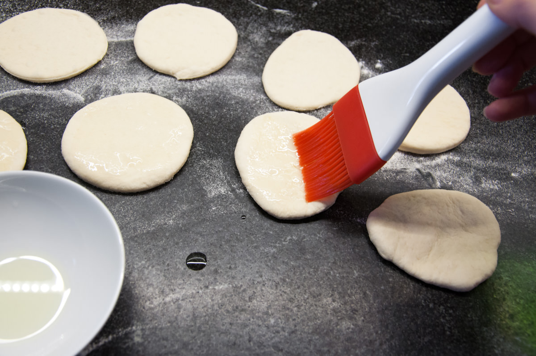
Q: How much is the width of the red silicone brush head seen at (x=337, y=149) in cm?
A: The red silicone brush head seen at (x=337, y=149): about 5 centimetres.
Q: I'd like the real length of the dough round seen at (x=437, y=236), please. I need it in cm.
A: Probably 8 centimetres.
